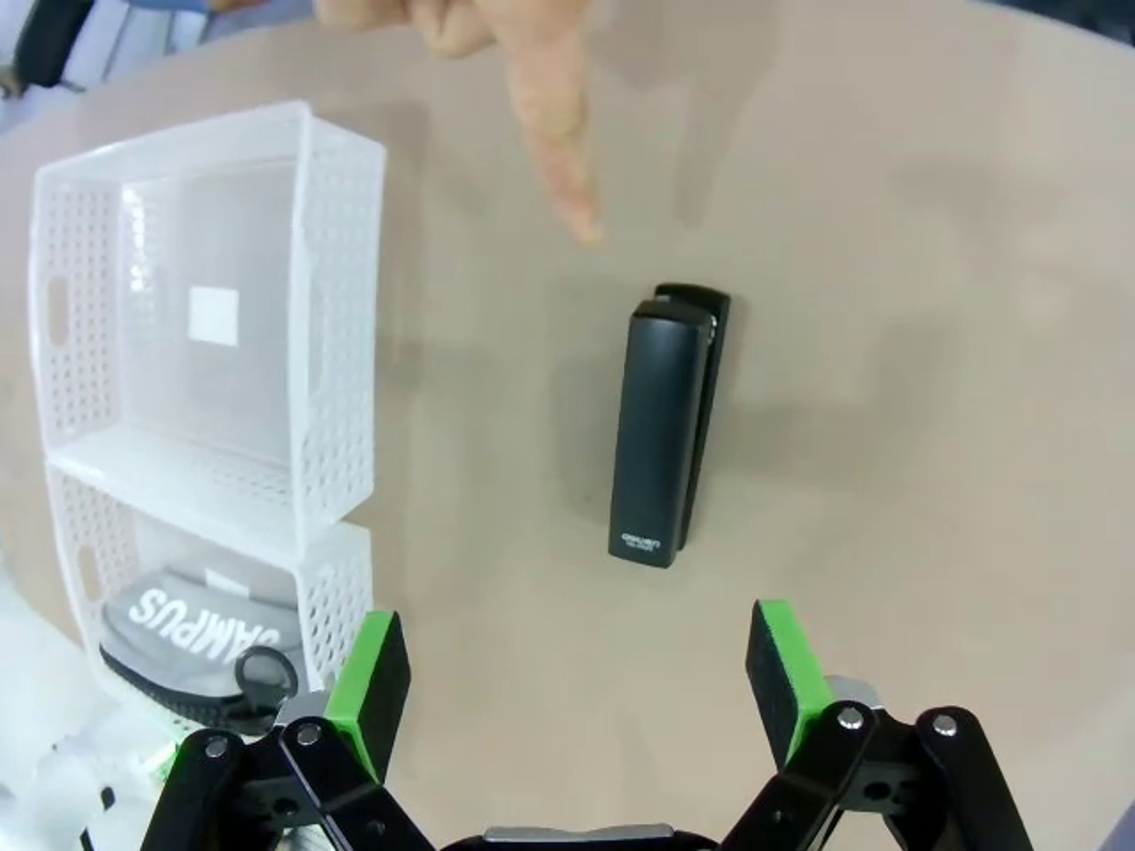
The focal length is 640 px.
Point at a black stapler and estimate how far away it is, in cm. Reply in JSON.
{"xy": [676, 337], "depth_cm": 22.7}
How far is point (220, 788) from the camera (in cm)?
8.0
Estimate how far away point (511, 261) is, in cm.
29.7
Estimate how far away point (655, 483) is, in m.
0.253
